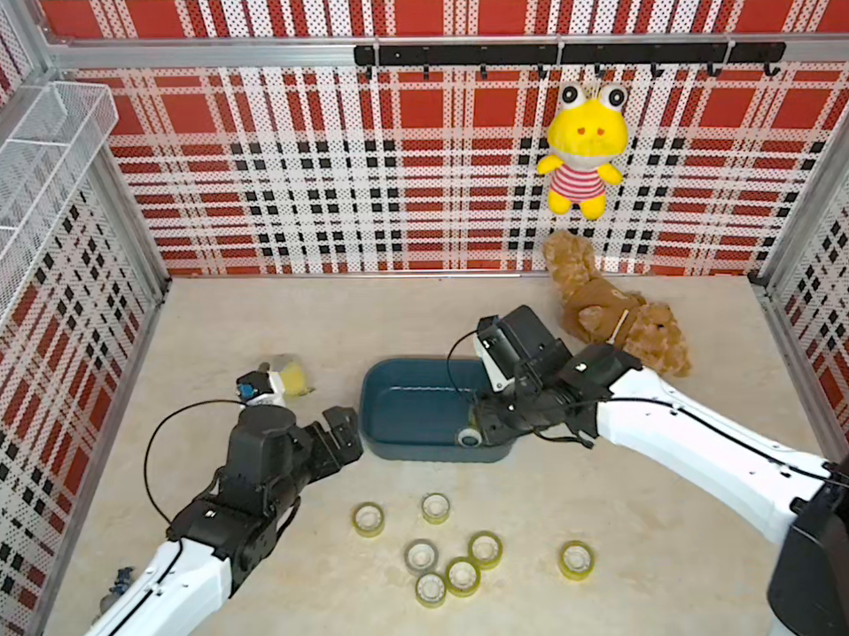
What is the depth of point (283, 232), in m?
1.224
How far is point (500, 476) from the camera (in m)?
0.982
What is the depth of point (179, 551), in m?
0.560
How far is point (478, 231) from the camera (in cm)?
123.5
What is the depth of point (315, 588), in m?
0.877
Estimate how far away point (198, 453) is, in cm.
62.2
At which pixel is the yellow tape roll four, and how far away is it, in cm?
(485, 547), 90.4 cm
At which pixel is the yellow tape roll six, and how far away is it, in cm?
(463, 577), 87.7 cm
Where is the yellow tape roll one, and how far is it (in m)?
(368, 519), 0.924 m
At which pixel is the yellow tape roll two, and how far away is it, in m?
(435, 508), 0.939 m
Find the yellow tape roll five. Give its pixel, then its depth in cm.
(431, 589), 86.9 cm
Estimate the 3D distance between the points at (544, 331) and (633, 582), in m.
0.429
